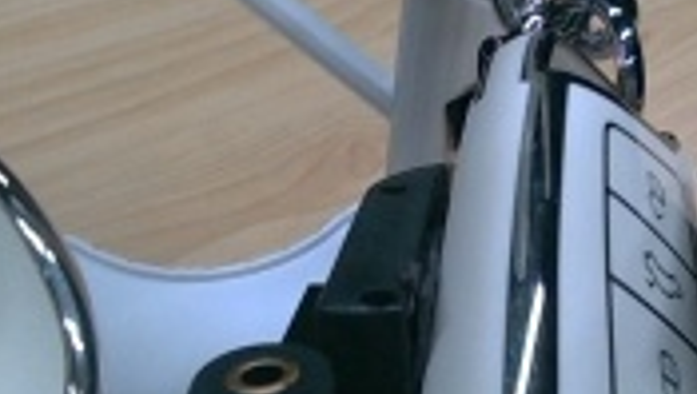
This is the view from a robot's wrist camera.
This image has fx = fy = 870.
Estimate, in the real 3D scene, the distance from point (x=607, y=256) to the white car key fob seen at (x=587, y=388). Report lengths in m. About 0.017 m apart.
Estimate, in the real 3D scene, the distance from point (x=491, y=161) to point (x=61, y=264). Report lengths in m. About 0.100 m apart.
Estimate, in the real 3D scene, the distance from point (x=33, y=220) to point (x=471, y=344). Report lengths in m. About 0.111 m apart.
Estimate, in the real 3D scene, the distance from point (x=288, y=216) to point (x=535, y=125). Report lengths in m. About 0.173 m apart.
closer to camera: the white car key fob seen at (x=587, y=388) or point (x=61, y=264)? It looks like the white car key fob seen at (x=587, y=388) is nearer.
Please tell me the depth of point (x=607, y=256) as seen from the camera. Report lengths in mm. About 87 mm.
